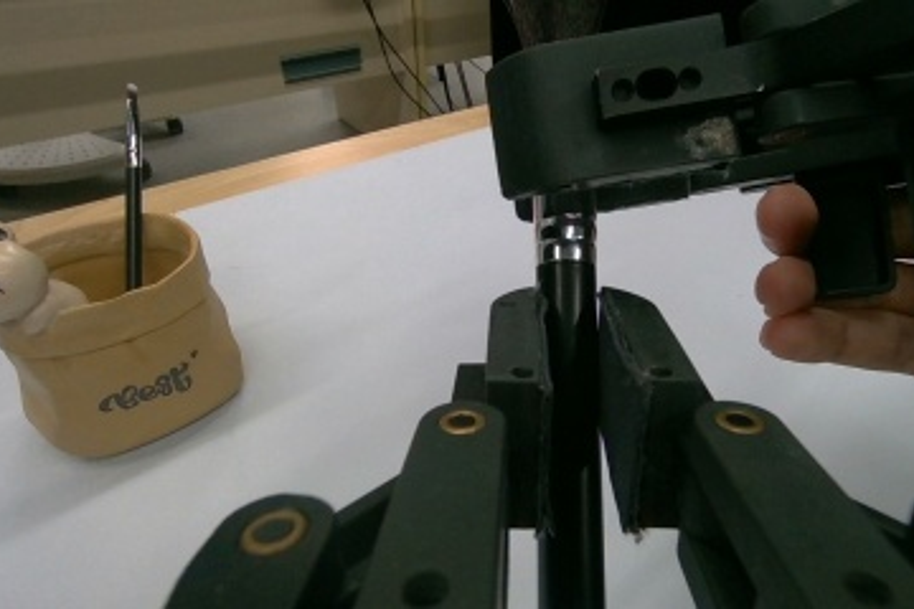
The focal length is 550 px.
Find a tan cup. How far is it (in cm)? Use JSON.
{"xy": [130, 369], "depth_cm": 21.5}
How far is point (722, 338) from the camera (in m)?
0.310
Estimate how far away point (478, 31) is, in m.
1.637
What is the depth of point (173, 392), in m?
0.231
